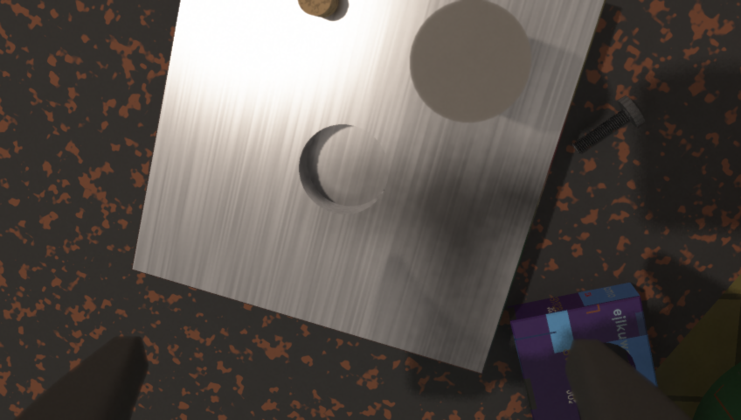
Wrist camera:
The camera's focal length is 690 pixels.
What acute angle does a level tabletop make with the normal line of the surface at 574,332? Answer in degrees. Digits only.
90
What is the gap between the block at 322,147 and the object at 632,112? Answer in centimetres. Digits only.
0.7
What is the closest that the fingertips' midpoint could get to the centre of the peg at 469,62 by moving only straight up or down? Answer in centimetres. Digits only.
4.6
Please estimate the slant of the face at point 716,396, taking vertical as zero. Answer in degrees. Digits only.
4
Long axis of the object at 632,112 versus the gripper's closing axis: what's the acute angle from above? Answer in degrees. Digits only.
38
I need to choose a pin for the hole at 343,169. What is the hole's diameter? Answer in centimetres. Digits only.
2.6
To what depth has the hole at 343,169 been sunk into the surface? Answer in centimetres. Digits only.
1.1
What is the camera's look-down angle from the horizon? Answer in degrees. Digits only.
75
